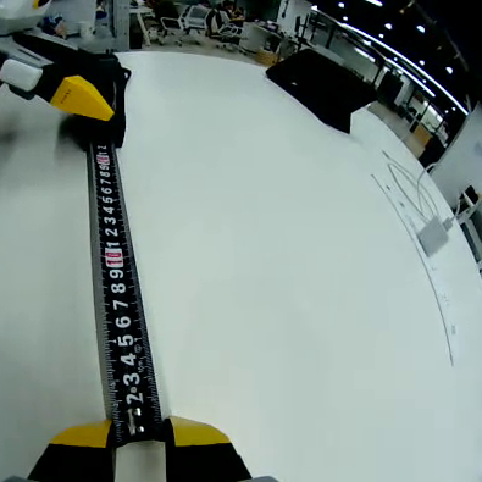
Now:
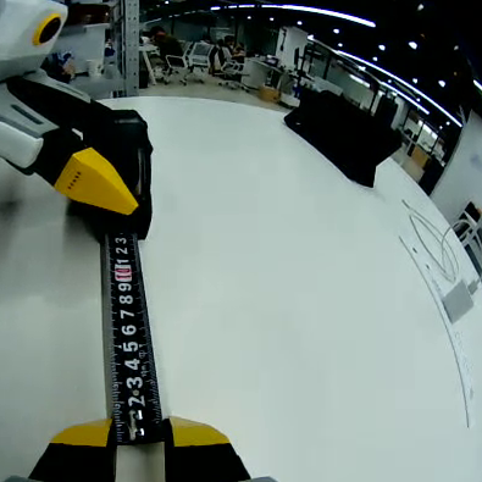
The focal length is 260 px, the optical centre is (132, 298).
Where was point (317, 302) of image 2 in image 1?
[276, 200]
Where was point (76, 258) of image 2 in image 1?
[65, 163]
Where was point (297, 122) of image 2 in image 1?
[277, 74]
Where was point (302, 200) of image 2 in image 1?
[270, 131]
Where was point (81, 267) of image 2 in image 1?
[69, 169]
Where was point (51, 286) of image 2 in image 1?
[44, 183]
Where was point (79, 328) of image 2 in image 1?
[66, 208]
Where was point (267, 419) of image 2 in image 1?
[228, 278]
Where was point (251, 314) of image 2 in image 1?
[212, 199]
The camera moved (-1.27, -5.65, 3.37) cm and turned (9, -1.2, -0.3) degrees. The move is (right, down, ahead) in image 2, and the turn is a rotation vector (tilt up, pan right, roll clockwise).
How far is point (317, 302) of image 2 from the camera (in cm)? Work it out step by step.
Match in image 1: (276, 200)
Lens distortion: too large to triangulate
Depth ≈ 16.2 cm
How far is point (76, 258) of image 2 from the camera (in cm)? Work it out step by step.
Match in image 1: (65, 163)
Lens distortion: too large to triangulate
Depth ≈ 18.6 cm
